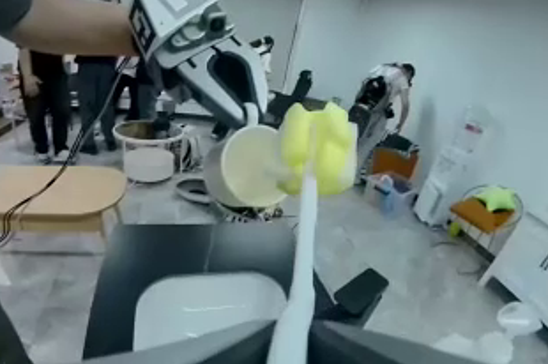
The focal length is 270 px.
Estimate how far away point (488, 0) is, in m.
2.13
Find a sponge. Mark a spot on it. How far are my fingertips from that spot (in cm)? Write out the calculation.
Where the fingertips would meet: at (285, 318), depth ≈ 10.7 cm
Sponge: at (322, 136), depth ≈ 16.3 cm
Ahead = object depth − fingertip depth = 16.3 − 10.7 = 5.6 cm
Right of the fingertips ≈ 2.0 cm
Down from the fingertips ≈ -8.8 cm
Distance = √(ahead² + right² + down²) = √(5.6² + 2.0² + (-8.8)²) = 10.6 cm
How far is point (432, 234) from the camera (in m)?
2.56
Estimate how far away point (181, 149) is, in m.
2.38
